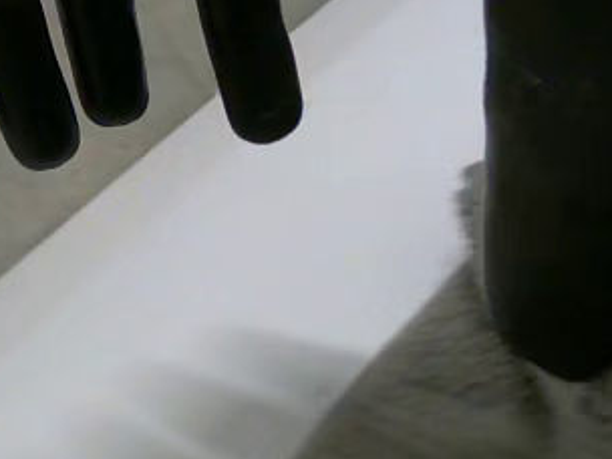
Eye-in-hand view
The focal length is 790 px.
the point at (97, 369) z distance from camera ... 30.8 cm
sensor-to-point at (119, 341) distance ... 31.9 cm
camera range to the point at (37, 347) ... 36.7 cm
nearest to cam (the point at (127, 147)|the point at (27, 359)) ... the point at (27, 359)
the point at (65, 292) range from camera ... 41.5 cm
the point at (125, 162) distance to camera ... 57.3 cm
the point at (27, 359) to the point at (37, 347) straight line ... 0.8 cm
